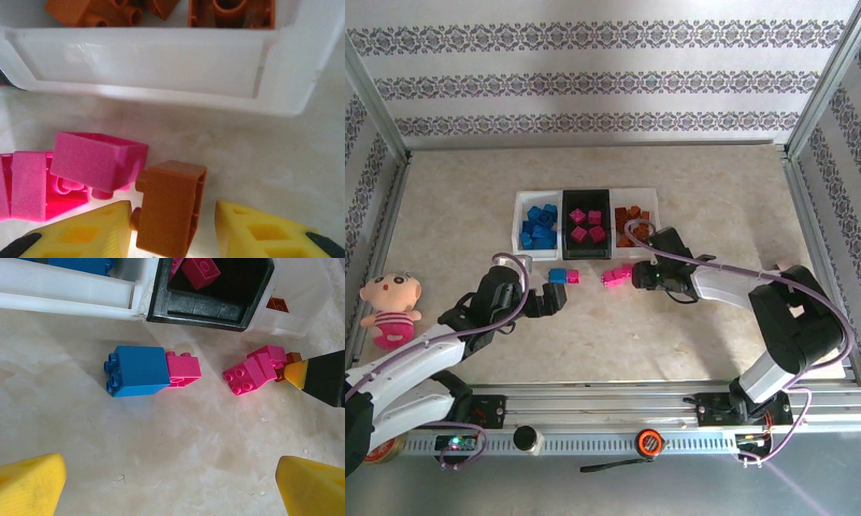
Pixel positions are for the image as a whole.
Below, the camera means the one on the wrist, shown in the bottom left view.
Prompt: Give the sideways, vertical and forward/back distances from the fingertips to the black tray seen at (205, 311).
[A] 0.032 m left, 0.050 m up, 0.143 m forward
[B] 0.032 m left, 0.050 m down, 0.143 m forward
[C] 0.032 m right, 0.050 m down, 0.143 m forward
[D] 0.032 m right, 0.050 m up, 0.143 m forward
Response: D

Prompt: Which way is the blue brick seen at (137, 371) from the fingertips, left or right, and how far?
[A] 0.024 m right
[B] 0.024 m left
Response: B

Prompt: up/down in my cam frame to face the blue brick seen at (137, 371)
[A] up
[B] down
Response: A

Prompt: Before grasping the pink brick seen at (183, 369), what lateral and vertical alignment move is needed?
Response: 0.010 m right, 0.009 m up.

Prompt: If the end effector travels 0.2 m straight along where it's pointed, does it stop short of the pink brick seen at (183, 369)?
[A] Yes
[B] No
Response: B

